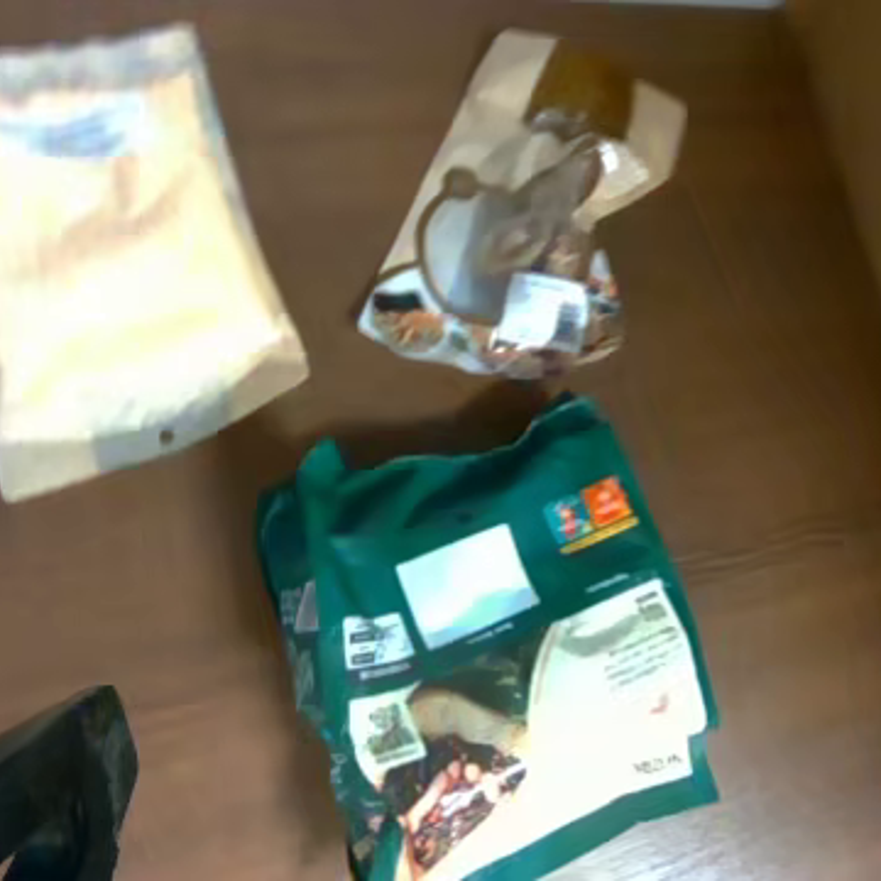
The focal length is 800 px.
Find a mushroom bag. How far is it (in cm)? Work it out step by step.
Position in the image: (507, 701)
Edges: (297, 693), (684, 596)
Size in pixels = sqrt((684 - 297)**2 + (693 - 596)**2) = 399 px
True size ~ 19.7 cm
Distance from the camera = focal length * true size / size in pixels = 800 * 19.7 / 399 = 39.5 cm
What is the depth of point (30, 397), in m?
0.387
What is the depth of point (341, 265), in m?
0.464
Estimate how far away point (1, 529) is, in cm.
37.6
